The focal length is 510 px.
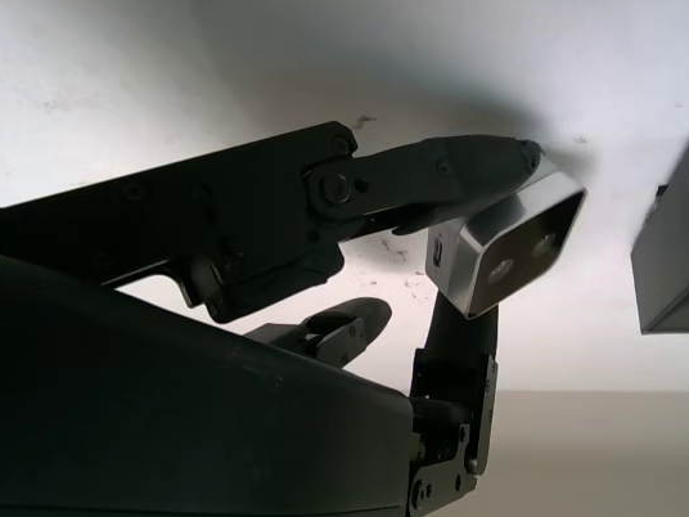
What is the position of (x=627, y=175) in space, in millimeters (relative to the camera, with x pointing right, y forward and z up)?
(92, 159, 27)

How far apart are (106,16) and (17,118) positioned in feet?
0.199

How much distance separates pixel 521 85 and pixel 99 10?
102 millimetres

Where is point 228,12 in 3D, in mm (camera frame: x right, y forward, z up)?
(-26, 116, 55)

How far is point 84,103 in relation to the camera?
0.149 m

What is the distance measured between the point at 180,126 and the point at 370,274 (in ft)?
0.441

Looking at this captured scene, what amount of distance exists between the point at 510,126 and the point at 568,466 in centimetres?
83.0

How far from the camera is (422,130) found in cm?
14.7

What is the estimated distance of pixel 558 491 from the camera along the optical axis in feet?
2.629

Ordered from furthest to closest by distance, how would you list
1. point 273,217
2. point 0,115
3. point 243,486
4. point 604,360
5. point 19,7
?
point 604,360 → point 0,115 → point 19,7 → point 273,217 → point 243,486

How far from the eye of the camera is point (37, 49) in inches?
5.18

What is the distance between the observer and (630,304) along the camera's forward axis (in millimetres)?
282

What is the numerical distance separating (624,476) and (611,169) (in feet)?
2.666

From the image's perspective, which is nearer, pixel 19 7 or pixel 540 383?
pixel 19 7

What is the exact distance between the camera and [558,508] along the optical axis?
0.796 metres

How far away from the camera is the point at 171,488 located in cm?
5.8

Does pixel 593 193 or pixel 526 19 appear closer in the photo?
pixel 526 19

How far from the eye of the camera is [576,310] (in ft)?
0.987

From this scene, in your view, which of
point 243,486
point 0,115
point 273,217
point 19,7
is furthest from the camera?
point 0,115

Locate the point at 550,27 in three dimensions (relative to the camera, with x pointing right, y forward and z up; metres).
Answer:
(0.046, 0.110, 0.052)

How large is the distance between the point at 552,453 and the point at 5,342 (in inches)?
36.00

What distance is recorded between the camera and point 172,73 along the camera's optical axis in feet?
0.443

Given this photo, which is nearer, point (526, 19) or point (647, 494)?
point (526, 19)
